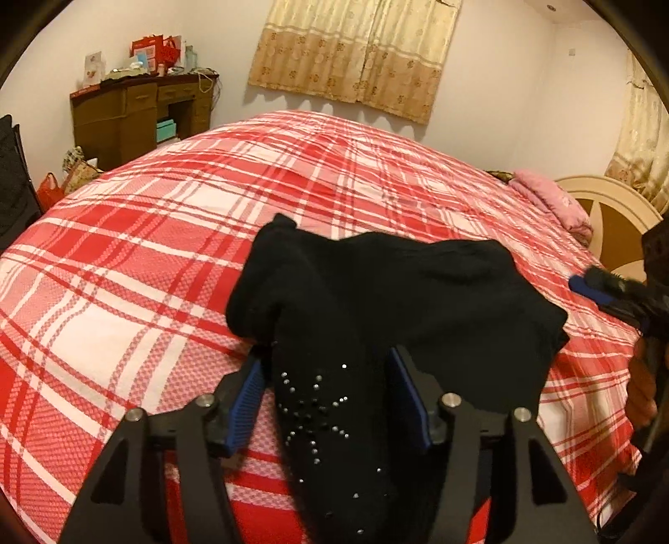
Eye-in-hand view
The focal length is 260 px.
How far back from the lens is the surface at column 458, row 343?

around 0.131 meters

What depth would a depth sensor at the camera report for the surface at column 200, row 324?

around 0.122 meters

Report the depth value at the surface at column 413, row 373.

around 0.089 meters

